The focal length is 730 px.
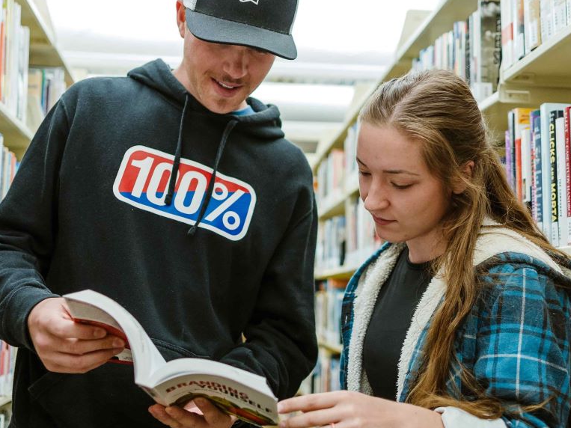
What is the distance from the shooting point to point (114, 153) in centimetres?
124

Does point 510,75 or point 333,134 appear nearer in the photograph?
point 510,75

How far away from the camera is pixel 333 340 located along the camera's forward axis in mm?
3979

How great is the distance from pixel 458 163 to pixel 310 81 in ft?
14.0

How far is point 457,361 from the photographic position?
106 cm

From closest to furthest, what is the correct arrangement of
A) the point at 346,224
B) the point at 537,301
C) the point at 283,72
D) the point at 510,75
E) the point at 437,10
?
1. the point at 537,301
2. the point at 510,75
3. the point at 437,10
4. the point at 346,224
5. the point at 283,72

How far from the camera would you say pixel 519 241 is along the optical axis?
111cm

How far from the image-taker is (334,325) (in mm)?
4021

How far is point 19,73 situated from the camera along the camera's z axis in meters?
2.63

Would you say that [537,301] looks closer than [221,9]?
Yes

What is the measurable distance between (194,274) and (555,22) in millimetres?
936

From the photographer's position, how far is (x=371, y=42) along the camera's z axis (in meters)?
4.53

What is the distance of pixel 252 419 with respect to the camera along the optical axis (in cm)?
95

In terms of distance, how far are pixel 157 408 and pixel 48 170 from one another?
453mm

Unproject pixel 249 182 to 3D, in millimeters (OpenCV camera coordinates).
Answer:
(-63, -56, 1308)

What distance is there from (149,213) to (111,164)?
0.10 meters

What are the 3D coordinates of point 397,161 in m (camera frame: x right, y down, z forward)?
(0.19, -0.09, 1.21)

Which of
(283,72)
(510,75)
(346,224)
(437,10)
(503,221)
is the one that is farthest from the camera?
(283,72)

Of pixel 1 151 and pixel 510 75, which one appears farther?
pixel 1 151

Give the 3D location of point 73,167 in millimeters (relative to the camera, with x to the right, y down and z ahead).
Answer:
(-352, -76, 1231)

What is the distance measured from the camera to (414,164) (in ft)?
3.95

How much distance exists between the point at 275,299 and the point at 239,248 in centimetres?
12

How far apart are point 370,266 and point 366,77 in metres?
3.85
